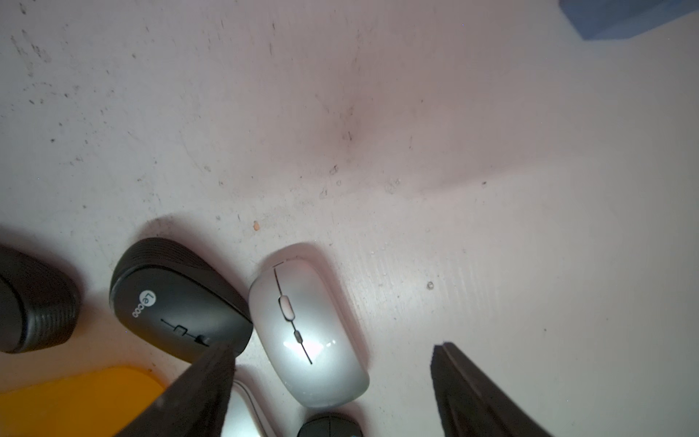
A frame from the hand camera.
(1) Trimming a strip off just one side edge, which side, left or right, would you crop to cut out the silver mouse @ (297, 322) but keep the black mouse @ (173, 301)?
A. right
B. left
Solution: A. right
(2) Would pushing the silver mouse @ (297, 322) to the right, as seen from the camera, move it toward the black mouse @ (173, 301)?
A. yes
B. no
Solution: B. no
